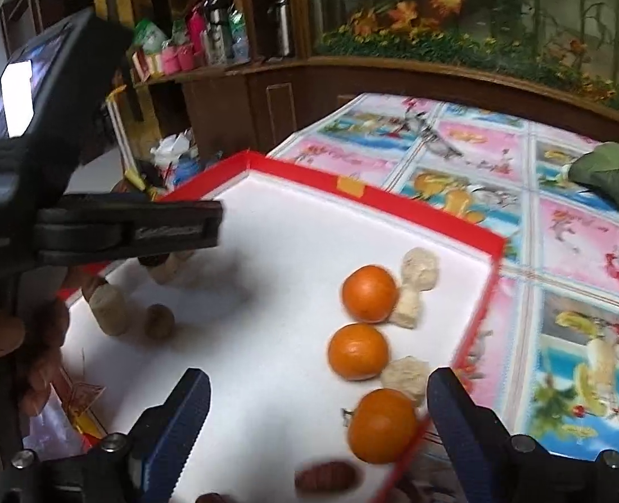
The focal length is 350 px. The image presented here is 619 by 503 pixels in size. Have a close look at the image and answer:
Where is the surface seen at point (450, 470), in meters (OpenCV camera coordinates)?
(0.066, 0.101, 0.128)

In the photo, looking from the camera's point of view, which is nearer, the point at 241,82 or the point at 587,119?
the point at 587,119

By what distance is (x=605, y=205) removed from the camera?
290mm

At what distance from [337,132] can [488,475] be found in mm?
427

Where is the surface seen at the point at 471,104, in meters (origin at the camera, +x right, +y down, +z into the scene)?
(0.539, -0.508, 1.003)

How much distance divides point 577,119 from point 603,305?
3.333 feet

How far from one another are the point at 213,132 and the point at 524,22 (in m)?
1.345

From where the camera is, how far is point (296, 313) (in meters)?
0.204

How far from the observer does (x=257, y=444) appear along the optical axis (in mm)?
144

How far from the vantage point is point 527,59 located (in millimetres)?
862

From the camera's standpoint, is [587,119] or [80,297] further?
[587,119]

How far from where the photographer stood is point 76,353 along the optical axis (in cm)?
18.7

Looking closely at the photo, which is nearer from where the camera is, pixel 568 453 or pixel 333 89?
pixel 568 453

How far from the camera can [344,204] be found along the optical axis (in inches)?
11.20

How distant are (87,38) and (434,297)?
8.80 inches

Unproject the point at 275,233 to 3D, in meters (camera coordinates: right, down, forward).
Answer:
(-0.026, -0.014, 0.265)

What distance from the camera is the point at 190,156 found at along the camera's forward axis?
1.539 m

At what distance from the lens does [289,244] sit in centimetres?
25.4

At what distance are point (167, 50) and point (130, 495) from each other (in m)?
1.793

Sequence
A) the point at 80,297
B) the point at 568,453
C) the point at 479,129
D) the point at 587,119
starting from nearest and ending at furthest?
the point at 568,453 → the point at 80,297 → the point at 479,129 → the point at 587,119

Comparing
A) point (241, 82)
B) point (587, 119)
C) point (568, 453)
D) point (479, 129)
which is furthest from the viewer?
point (241, 82)

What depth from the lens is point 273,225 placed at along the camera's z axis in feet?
0.897

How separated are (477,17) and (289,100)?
31.30 inches
